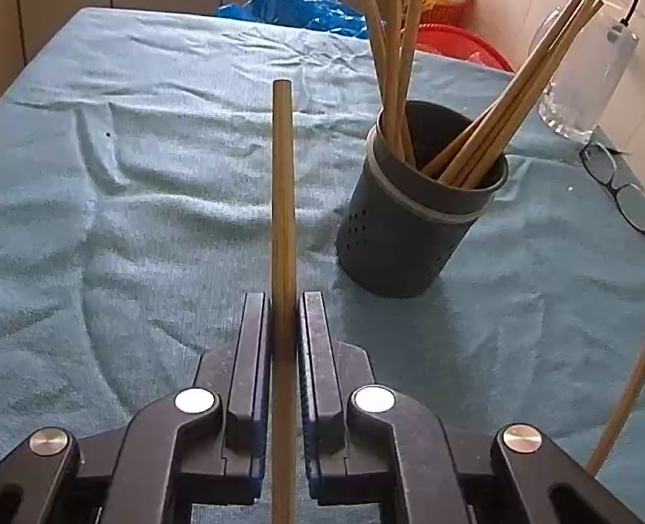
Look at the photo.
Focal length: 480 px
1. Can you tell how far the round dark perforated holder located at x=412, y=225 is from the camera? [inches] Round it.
Its depth is about 10 in.
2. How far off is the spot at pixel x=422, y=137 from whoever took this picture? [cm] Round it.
28 cm.
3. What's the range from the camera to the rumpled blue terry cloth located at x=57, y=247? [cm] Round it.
It's 27 cm away.
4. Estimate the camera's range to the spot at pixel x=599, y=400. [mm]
283 mm or so.
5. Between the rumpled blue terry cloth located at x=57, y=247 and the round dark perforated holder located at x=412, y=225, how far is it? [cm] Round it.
It comes to 22 cm.
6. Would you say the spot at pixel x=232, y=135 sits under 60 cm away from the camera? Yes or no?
Yes.
